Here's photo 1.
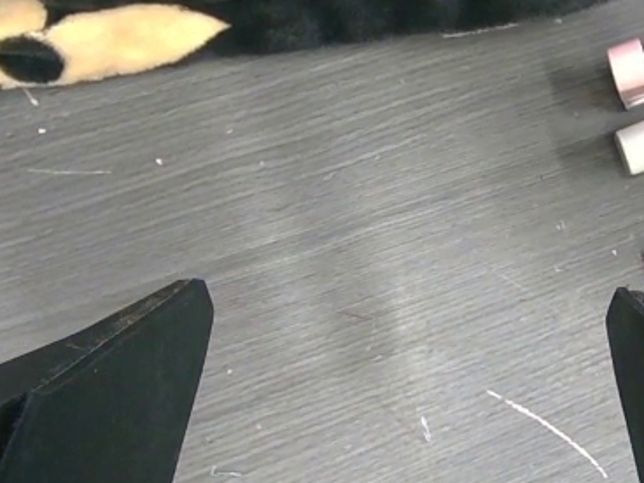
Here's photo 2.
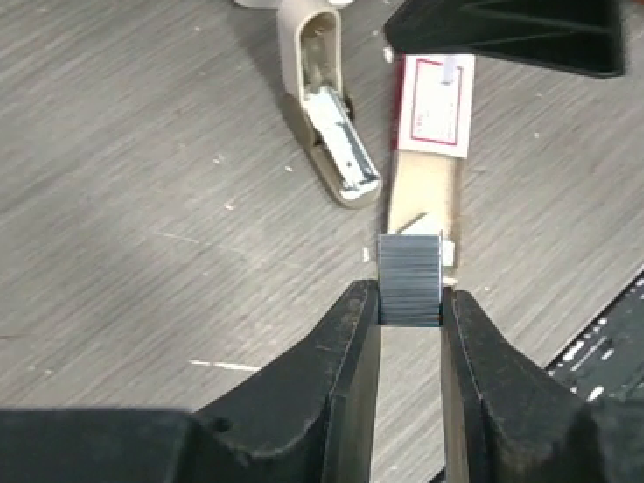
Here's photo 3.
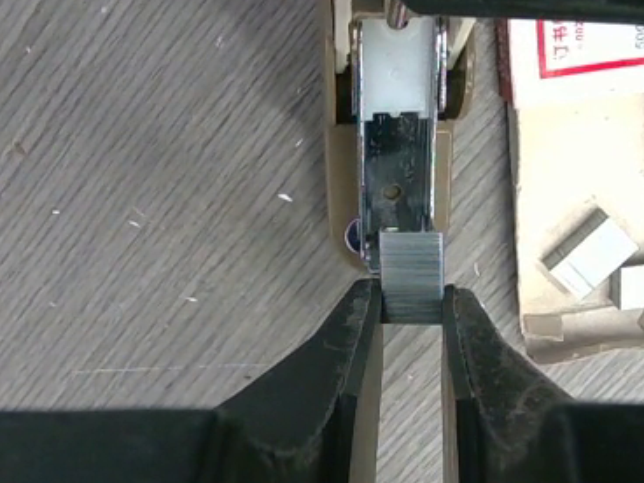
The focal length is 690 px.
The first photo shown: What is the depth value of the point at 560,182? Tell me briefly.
Somewhere near 14.0 in.
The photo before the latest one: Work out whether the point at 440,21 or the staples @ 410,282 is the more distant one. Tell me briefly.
That would be the point at 440,21.
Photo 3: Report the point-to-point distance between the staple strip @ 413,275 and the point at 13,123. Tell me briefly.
3.6 in
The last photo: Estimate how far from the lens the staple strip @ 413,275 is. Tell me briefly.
Its depth is about 5.2 in.
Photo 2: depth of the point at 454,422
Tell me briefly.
Roughly 4.3 in from the viewpoint.
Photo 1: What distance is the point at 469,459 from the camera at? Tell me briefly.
Its depth is about 13.5 in.
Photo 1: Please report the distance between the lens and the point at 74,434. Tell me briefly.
That's 3.8 in.
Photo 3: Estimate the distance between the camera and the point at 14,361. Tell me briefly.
About 7.0 in from the camera.
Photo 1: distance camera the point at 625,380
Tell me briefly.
Maybe 5.2 in.
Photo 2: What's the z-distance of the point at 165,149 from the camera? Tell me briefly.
Depth: 12.9 in.
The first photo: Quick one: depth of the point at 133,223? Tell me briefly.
13.6 in from the camera.
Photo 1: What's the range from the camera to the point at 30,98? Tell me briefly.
13.7 in from the camera.
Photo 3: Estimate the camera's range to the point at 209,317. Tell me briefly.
Estimated at 6.8 in.
